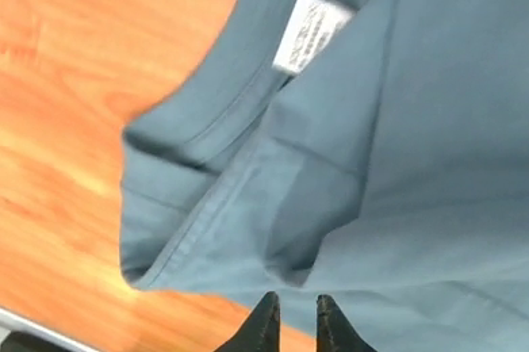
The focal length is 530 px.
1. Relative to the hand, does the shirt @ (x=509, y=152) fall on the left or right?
right
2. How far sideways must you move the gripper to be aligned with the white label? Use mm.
right by 4 millimeters
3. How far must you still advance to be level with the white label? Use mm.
82 millimeters
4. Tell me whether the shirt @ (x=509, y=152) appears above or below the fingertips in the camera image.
above
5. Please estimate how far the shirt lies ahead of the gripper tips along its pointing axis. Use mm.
61 millimeters
